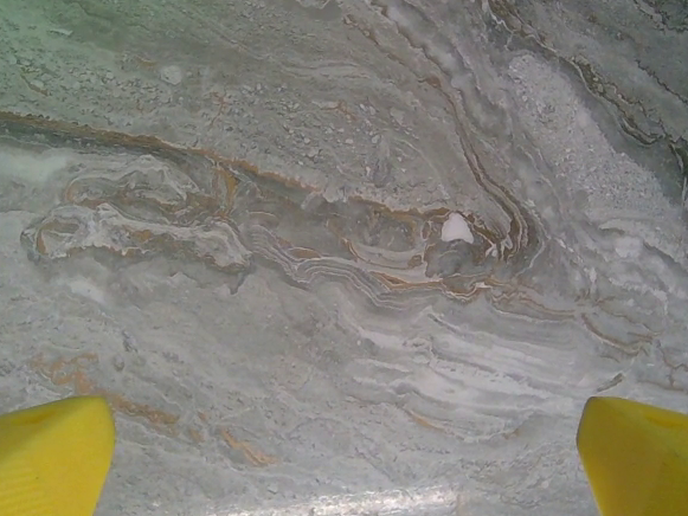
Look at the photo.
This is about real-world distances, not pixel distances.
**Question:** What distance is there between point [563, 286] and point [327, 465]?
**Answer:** roughly 18 cm

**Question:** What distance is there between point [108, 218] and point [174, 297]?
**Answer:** roughly 5 cm

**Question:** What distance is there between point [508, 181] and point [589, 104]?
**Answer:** roughly 9 cm

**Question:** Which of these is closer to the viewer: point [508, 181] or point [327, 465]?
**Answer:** point [327, 465]

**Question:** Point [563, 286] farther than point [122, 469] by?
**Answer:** roughly 8 cm

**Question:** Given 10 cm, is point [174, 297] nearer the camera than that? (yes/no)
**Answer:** no

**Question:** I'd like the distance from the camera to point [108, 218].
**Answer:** roughly 22 cm

